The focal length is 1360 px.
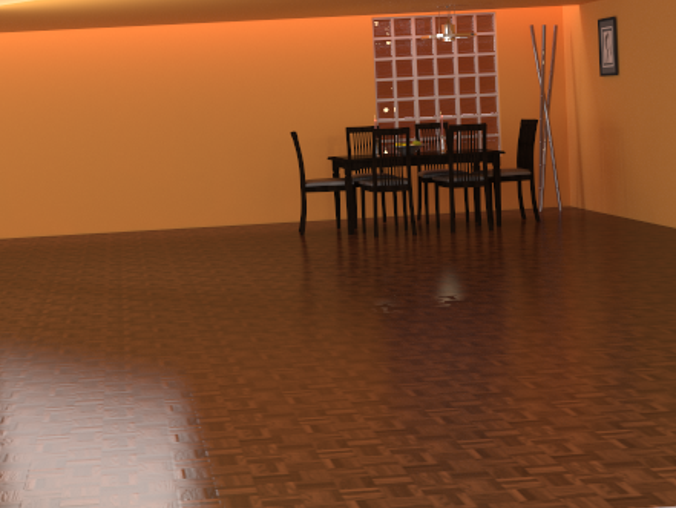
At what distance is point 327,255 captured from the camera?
9.10 m

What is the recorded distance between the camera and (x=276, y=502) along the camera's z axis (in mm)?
3564

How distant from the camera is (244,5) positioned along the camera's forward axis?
9298 millimetres

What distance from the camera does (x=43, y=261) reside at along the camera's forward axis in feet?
30.9

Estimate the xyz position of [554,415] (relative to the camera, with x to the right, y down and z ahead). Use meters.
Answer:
(0.68, 0.50, 4.43)

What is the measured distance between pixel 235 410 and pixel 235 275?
364cm

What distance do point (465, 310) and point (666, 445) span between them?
258cm

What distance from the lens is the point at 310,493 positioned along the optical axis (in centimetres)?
364

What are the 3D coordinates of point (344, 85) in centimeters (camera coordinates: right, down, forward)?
(5, -145, 1168)

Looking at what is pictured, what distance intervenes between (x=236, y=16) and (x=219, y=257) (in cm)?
216

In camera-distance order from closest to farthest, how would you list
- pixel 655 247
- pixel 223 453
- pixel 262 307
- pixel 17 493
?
pixel 17 493
pixel 223 453
pixel 262 307
pixel 655 247

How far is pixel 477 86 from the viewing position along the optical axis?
11875 millimetres

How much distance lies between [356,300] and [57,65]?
520 cm

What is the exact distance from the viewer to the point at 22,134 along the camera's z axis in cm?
1127

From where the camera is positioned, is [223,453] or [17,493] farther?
[223,453]

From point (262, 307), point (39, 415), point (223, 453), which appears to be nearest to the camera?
point (223, 453)

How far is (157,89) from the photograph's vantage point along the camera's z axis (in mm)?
11416

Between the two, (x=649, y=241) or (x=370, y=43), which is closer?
(x=649, y=241)

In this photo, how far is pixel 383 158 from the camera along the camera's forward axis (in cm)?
1015

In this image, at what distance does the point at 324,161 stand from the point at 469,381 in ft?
22.6

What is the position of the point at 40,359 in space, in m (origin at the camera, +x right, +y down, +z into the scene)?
(-1.25, 0.45, 5.68)

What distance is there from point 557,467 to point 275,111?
8.06 m

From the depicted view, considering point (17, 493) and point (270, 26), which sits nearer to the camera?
point (17, 493)
